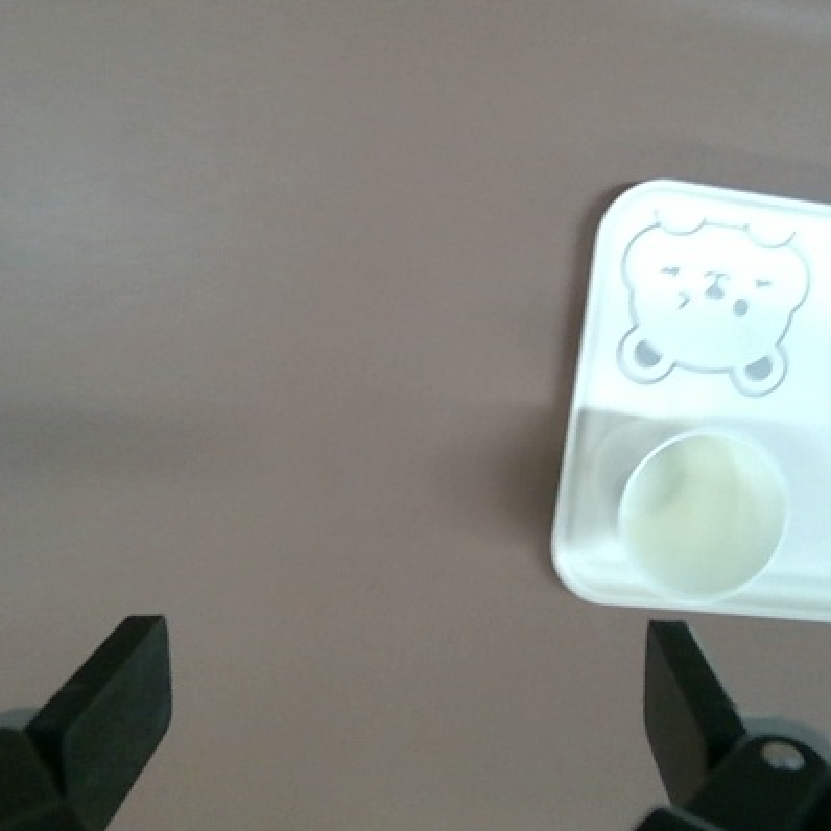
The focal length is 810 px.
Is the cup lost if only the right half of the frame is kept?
no

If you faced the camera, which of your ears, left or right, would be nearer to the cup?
left

